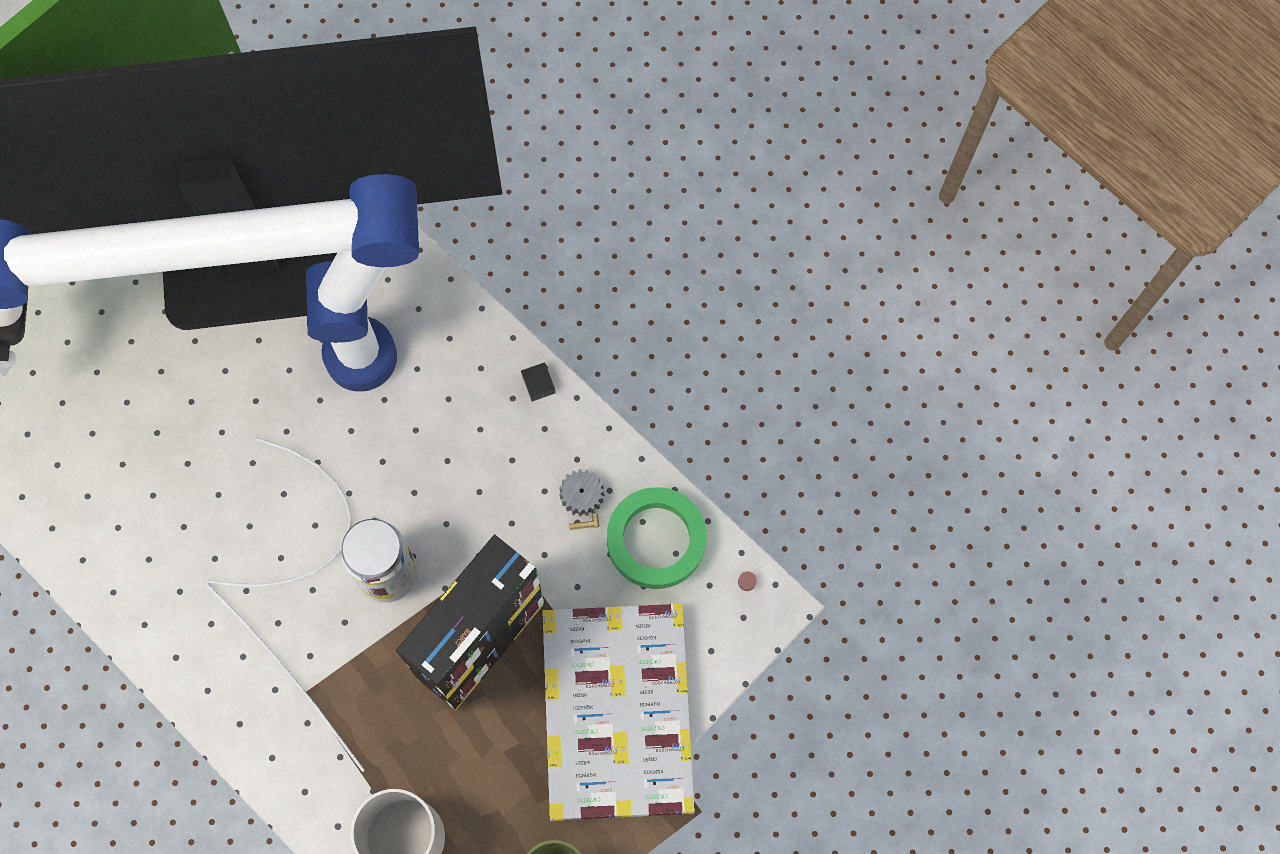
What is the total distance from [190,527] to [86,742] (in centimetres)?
94.3

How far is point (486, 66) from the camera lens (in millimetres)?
3150

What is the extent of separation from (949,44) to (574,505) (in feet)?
4.998

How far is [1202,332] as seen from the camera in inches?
118.95

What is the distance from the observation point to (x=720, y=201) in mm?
3081

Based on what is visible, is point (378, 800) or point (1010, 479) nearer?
point (378, 800)

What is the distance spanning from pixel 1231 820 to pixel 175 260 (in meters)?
1.919

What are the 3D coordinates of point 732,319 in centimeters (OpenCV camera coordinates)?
(15.7, -18.3, 302.0)

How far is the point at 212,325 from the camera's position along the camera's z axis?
6.856 ft

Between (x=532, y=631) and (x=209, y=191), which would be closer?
(x=209, y=191)

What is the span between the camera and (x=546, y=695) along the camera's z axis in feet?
6.403

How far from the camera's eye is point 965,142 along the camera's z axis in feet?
9.391

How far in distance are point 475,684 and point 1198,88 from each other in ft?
4.760

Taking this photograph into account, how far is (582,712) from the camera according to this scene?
1.947m

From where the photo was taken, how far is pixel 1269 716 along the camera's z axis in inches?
111.75

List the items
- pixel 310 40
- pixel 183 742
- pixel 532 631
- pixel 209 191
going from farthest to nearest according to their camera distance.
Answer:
pixel 310 40 > pixel 183 742 > pixel 532 631 > pixel 209 191

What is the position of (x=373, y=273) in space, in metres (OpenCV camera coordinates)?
(-0.266, -0.153, 1.773)
